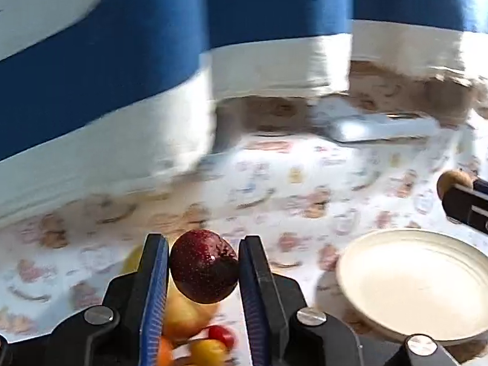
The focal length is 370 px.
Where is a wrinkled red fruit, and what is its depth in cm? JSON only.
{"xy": [202, 259], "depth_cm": 11.9}
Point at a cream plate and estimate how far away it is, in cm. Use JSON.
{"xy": [410, 281], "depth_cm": 33.5}
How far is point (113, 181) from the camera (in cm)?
21.2
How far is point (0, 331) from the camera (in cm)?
29.2
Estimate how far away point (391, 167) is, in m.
0.381
